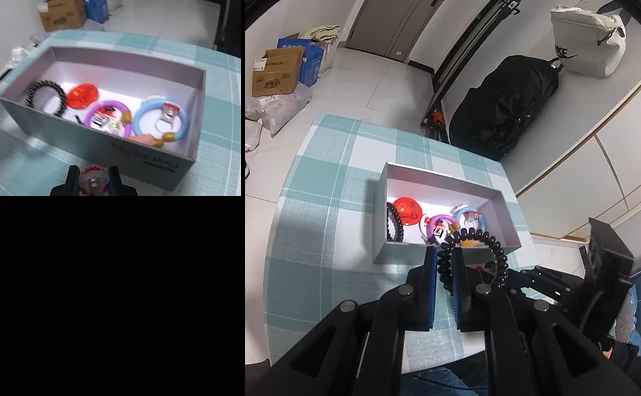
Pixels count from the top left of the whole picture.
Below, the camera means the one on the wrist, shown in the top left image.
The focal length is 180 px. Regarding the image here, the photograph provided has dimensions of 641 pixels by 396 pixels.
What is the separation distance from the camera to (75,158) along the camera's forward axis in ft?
0.54

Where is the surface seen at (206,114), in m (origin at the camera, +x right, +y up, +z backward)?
(0.101, -0.016, -0.193)

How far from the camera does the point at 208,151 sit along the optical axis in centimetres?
16.1

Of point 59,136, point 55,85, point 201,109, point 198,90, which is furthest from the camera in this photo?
point 55,85

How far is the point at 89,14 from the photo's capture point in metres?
1.19

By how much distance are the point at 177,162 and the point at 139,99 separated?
119 mm

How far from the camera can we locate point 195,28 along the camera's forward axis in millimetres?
1271

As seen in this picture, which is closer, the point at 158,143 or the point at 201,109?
the point at 201,109

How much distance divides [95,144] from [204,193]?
10.7 cm

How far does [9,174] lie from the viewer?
151 mm

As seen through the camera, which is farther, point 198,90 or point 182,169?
point 198,90

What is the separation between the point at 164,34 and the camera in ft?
3.95

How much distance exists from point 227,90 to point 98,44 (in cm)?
22.8

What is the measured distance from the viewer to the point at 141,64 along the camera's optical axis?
0.18 m

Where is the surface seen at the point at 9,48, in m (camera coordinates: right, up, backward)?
(-0.664, 0.336, -0.928)

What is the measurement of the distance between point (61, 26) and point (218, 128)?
111.4cm

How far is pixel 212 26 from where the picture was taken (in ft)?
4.32
